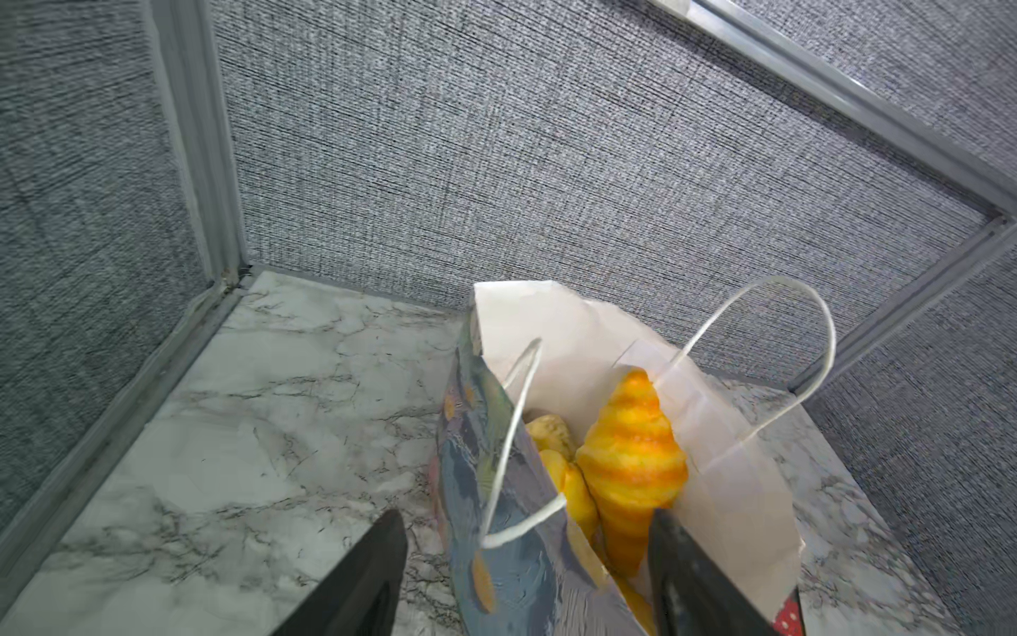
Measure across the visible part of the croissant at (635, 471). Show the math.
Real span ≈ 7.3 cm
Endpoints: (588, 487), (685, 455)
Apparent span = √((685 − 588)² + (487 − 455)²) = 102 px
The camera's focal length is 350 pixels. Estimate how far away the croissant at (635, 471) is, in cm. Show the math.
Distance = focal length × real span ÷ apparent span = 350 × 7.3 ÷ 102 = 25.0 cm
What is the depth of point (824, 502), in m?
0.621
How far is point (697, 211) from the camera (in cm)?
55.5
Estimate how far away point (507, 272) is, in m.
0.598
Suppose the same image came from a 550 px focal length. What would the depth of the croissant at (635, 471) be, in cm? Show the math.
Distance = focal length × real span ÷ apparent span = 550 × 7.3 ÷ 102 = 39.4 cm
